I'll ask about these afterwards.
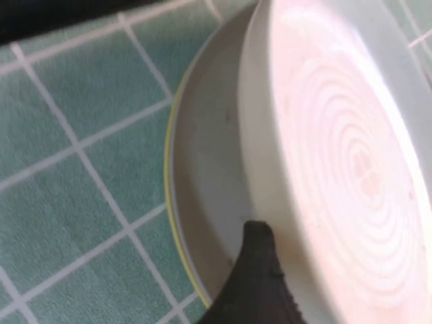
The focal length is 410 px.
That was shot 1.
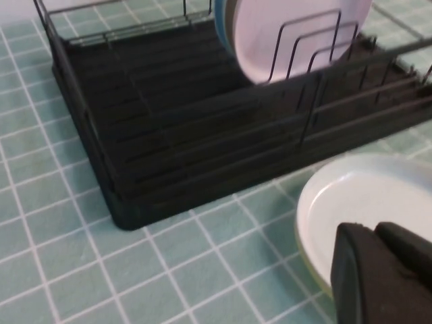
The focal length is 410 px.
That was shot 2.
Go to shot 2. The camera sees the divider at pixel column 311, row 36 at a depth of 48 centimeters.
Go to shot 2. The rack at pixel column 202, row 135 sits 49 centimeters from the camera.
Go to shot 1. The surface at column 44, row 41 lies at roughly 18 centimeters from the camera.
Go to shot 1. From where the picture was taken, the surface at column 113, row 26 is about 20 centimeters away.
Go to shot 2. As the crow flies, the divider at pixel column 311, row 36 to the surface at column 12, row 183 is 38 centimeters.
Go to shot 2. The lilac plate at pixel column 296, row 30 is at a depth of 47 centimeters.
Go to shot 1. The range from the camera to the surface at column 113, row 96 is 19 centimeters.
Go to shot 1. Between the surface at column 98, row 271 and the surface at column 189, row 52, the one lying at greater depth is the surface at column 189, row 52.
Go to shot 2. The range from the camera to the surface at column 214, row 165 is 45 centimeters.
